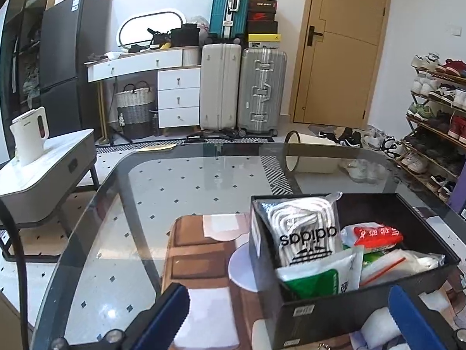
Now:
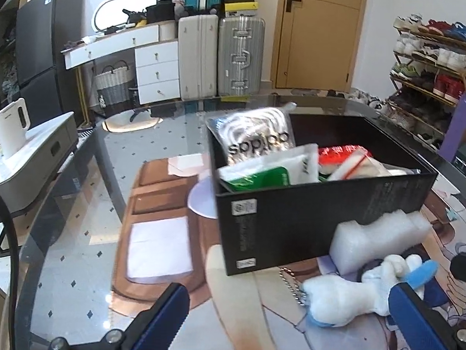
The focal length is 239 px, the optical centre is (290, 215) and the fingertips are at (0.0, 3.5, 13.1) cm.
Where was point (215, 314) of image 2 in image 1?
out of view
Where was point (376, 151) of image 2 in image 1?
[407, 234]
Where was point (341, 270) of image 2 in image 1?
[370, 345]
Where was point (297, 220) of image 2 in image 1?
[342, 313]
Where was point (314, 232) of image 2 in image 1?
[352, 318]
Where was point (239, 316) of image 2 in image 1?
out of view
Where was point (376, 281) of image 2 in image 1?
out of view
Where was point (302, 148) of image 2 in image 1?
[351, 250]
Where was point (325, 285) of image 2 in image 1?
out of view
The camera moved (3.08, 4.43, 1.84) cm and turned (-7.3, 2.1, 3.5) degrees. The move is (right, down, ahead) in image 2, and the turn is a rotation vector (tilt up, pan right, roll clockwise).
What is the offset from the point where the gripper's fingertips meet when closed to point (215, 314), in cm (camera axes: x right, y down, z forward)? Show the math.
In image 1: out of view, so can't triangulate
Depth ≈ 14.3 cm
Right of the camera ≈ -5.0 cm
Down from the camera ≈ 6.6 cm
From the fingertips = (right, down, depth) - fingertips = (-5.0, 6.6, 14.3) - (0.0, 3.5, 13.1) = (-5.0, 3.1, 1.2) cm
Between the fingers? no
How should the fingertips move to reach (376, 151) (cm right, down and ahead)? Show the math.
In image 1: (407, 234)
Lens distortion: too large to triangulate
Depth ≈ 23.7 cm
Right of the camera ≈ 9.2 cm
Down from the camera ≈ -6.8 cm
From the fingertips = (right, down, depth) - fingertips = (9.2, -6.8, 23.7) - (0.0, 3.5, 13.1) = (9.2, -10.3, 10.6) cm
Between the fingers? no
